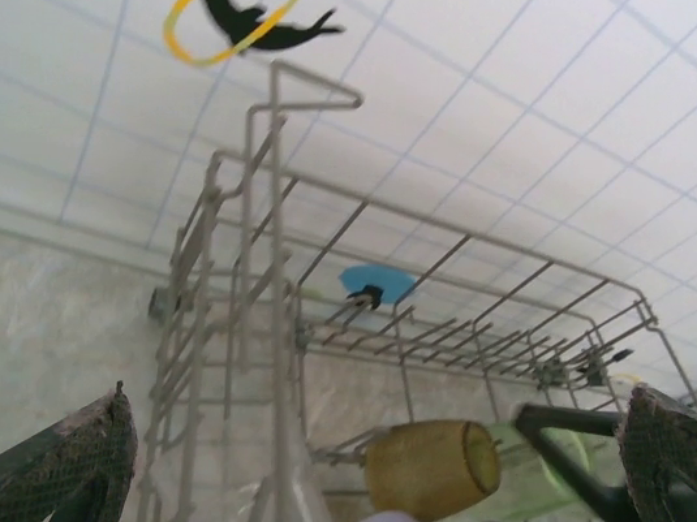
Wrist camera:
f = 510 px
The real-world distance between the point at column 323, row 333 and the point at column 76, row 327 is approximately 21.9 centimetres.
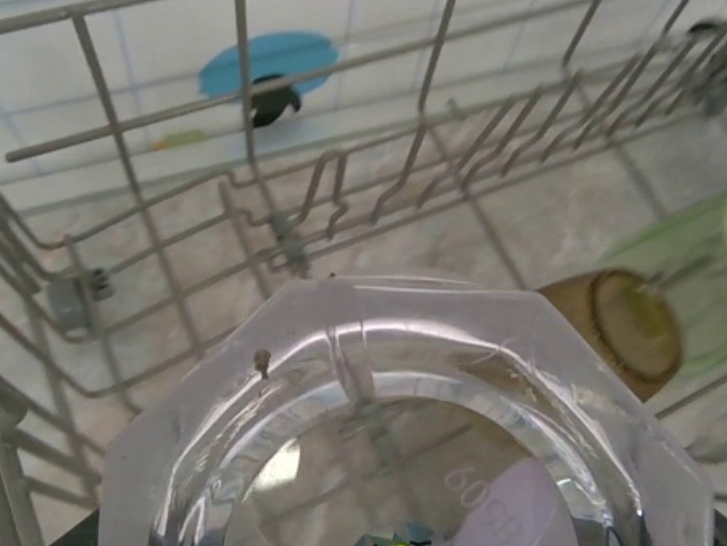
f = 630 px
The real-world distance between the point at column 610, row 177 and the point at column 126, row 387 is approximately 33.6 centimetres.
